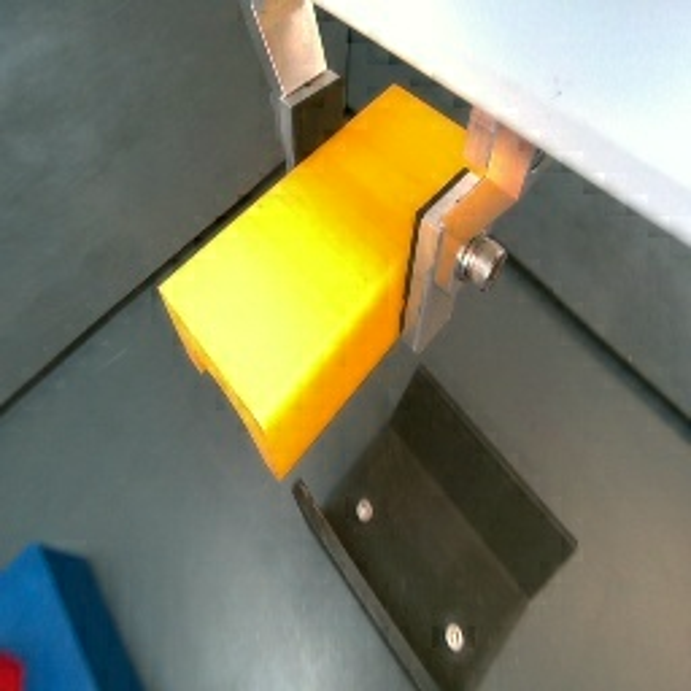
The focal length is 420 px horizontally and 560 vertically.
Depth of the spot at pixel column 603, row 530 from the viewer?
About 270 millimeters from the camera.
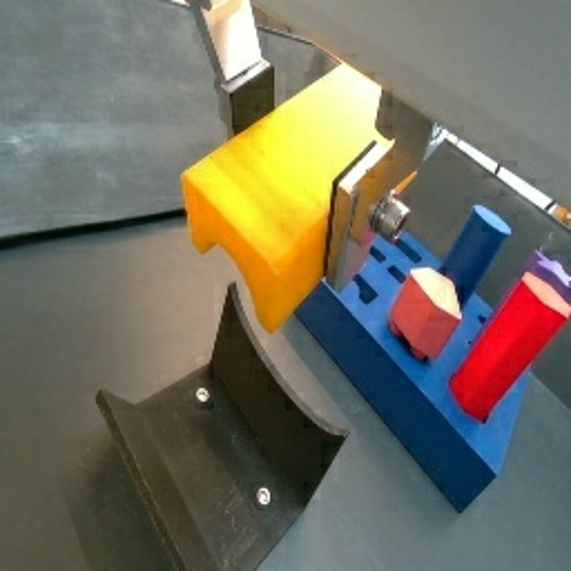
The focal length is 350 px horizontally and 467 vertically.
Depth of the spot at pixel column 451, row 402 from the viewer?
About 317 millimeters from the camera.
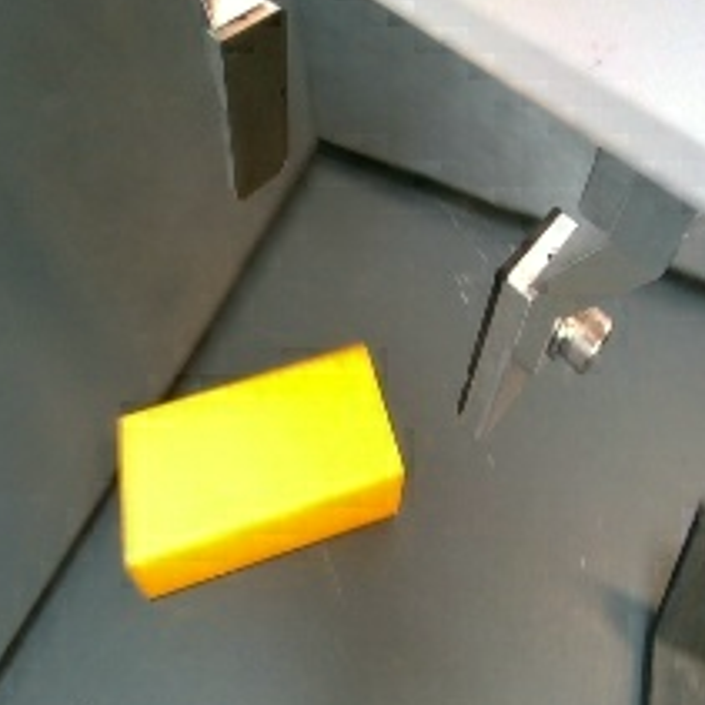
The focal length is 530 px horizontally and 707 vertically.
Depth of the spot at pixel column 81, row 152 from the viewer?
About 212 millimeters from the camera.
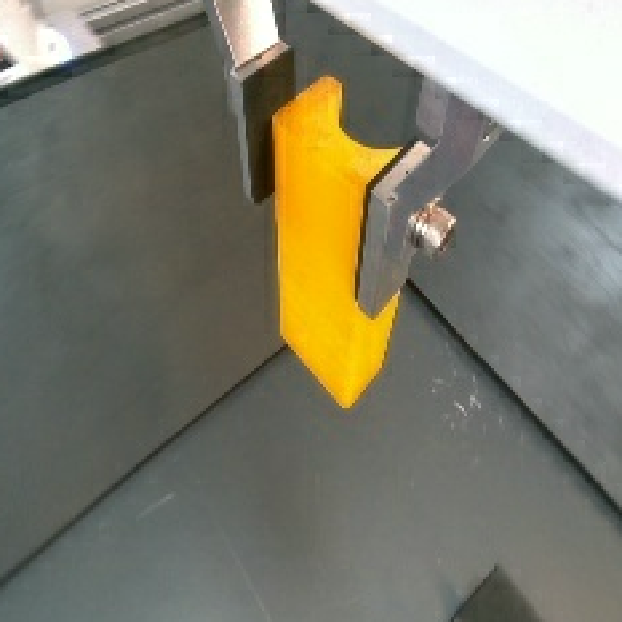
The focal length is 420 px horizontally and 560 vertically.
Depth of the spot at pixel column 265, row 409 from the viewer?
About 355 millimeters from the camera.
